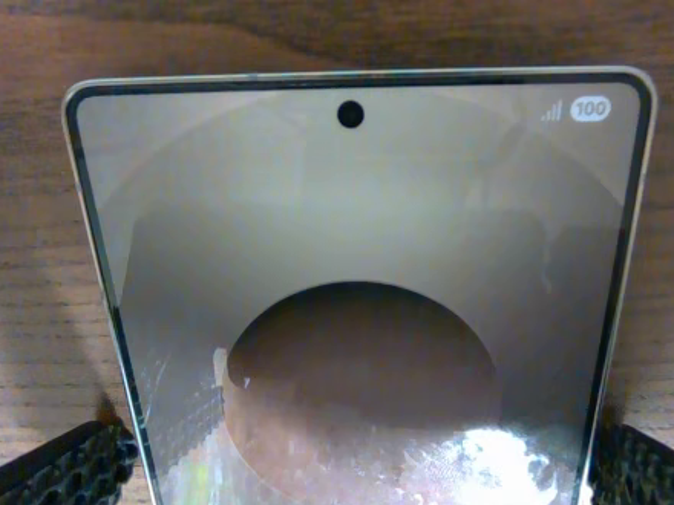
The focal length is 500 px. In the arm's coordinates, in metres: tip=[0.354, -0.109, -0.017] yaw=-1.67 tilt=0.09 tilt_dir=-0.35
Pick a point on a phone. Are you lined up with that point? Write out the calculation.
Phone: pixel (360, 227)
Where the gripper would land: (354, 452)
Offset right in the image ≈ 0.001 m
Offset up in the image ≈ 0.045 m
Image right, in the arm's axes = (cos(yaw), sin(yaw)) = (cos(-1.67), sin(-1.67)) = (-0.099, -0.995)
Image up, in the arm's axes = (-sin(yaw), cos(yaw)) = (0.995, -0.099)
Move = offset right × image right + offset up × image up = 0.001 × (-0.099, -0.995) + 0.045 × (0.995, -0.099) = (0.045, -0.005) m
New position = tip + move = (0.354, -0.109) + (0.045, -0.005) = (0.399, -0.114) m
Length of the move = √(0.045² + (-0.005)²) = 0.045 m
Lined up (within 0.02 m)? 0.045 ≥ 0.02, so no
